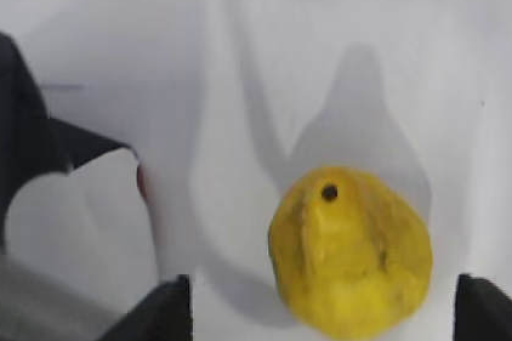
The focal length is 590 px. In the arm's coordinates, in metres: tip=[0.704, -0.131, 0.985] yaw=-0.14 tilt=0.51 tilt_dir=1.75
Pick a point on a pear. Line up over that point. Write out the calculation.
Pear: at (348, 250)
Where the gripper would land: (360, 276)
Offset right in the picture ≈ -0.004 m
Offset up in the picture ≈ 0.011 m
Picture right, in the arm's axes = (cos(yaw), sin(yaw)) = (cos(-0.14), sin(-0.14)) = (0.990, -0.140)
Picture up, in the arm's axes = (-sin(yaw), cos(yaw)) = (0.140, 0.990)
Move = offset right × picture right + offset up × picture up = -0.004 × (0.990, -0.140) + 0.011 × (0.140, 0.990) = (-0.002, 0.011) m
New position = tip + move = (0.704, -0.131) + (-0.002, 0.011) = (0.702, -0.120) m
Distance to move = √((-0.002)² + 0.011²) = 0.011 m
Lined up already (within 0.02 m)? 0.011 < 0.02, so yes
